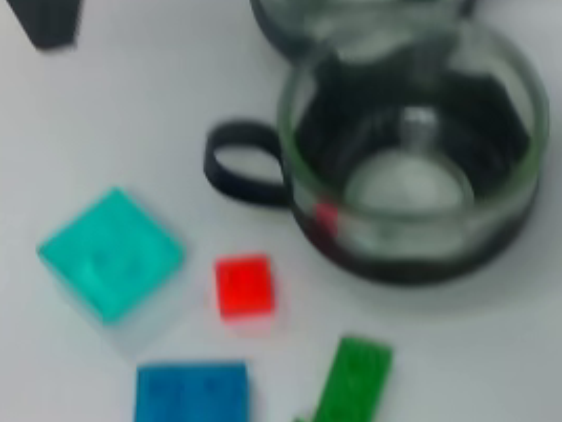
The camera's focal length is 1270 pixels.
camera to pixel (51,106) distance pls approximately 412 millimetres
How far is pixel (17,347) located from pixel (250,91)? approximately 111 millimetres
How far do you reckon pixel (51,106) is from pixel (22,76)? approximately 16 millimetres
